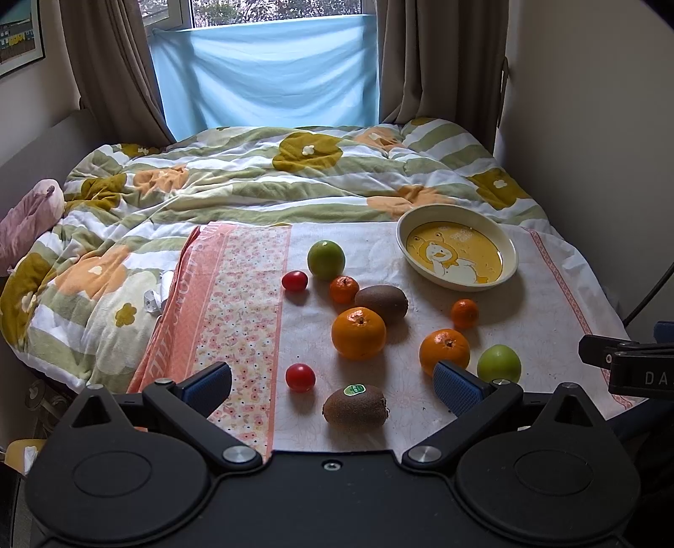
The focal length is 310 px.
Given the flowered quilt located at (253, 177) and the pink floral strip located at (236, 304), return the one farther from the camera. Answer in a sentence. -> It would be the flowered quilt.
Tell me how far into the scene the white cloth located at (527, 337) sits, measured from the camera. Report lengths in cm. No need to be exact. Answer in a sentence. -> It's about 37 centimetres away.
Compute the norm of the vector from the white cloth located at (527, 337) to the empty cream bowl located at (457, 253). Report lengths in cm. No need to be exact. Tell me briefly. -> Somewhere around 17 centimetres.
how far away is the pink floral strip located at (236, 304) from the flowered quilt located at (253, 177)
Report lengths in cm. No need to be exact. Tell me briefly. -> roughly 75 centimetres
Determine the additional camera distance of the spot at (333, 55) over the spot at (177, 248). Report lengths in cm. No need to be exact. Tell me briefly. -> 42 centimetres farther.
Find which of the empty cream bowl located at (457, 253) and the spot at (380, 295) lies farther from the camera. Tell me briefly. -> Probably the empty cream bowl located at (457, 253).
Find the distance between the spot at (493, 355) and the camera. Report lengths in cm. No need to be exact. Answer in a sentence. -> Its depth is about 31 centimetres.
Say which is more distant from the camera: the spot at (381, 261) or the spot at (409, 134). Answer in a sentence. -> The spot at (409, 134) is further.
